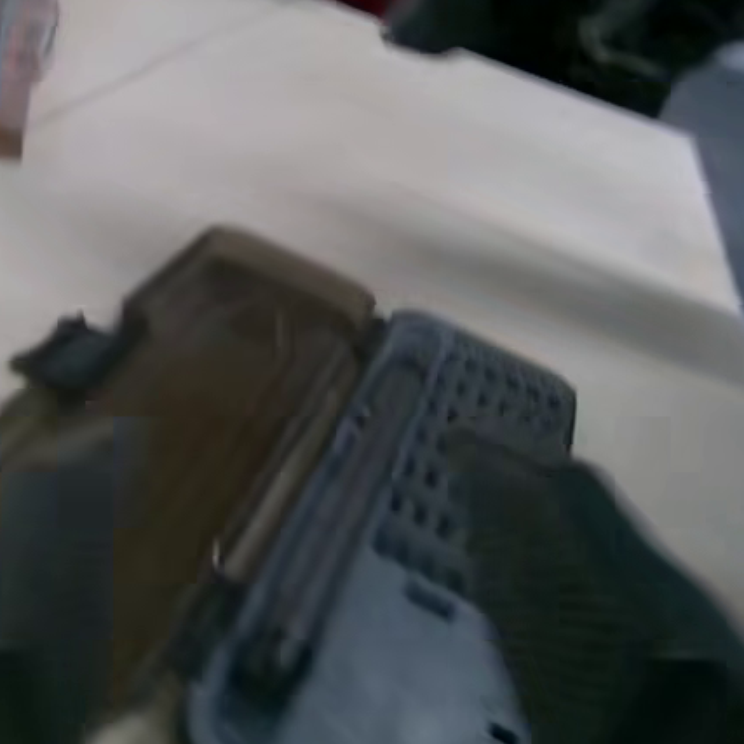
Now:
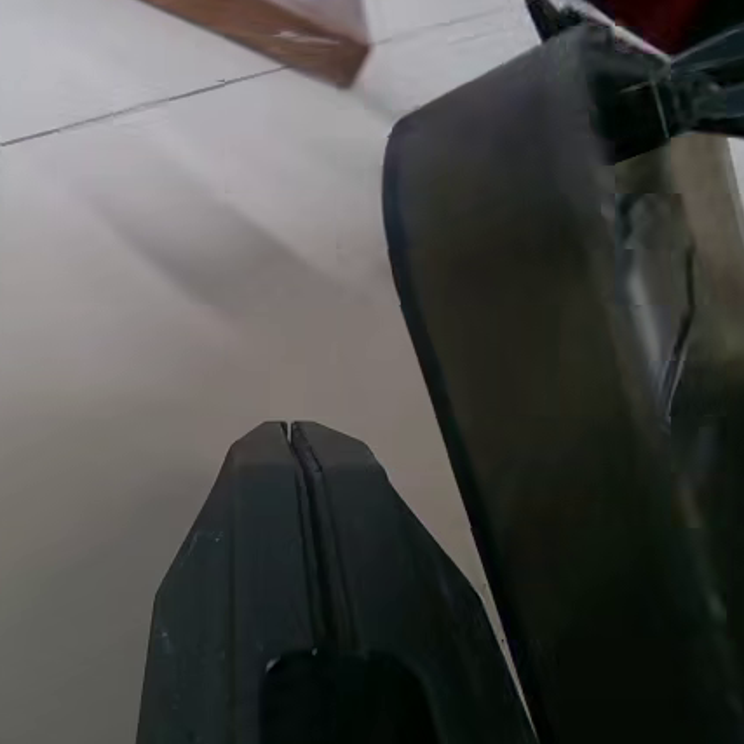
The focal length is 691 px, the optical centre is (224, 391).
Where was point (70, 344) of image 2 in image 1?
out of view
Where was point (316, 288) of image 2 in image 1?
out of view
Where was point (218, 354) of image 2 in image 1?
out of view
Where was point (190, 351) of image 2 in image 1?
out of view
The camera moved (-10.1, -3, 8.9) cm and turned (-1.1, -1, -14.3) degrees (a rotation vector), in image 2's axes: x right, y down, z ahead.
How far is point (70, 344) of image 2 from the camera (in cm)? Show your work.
Match in image 1: out of view, so can't triangulate
Estimated depth ≈ 12.9 cm
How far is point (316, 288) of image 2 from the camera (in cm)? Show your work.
Match in image 1: out of view, so can't triangulate
Estimated depth ≈ 16.6 cm
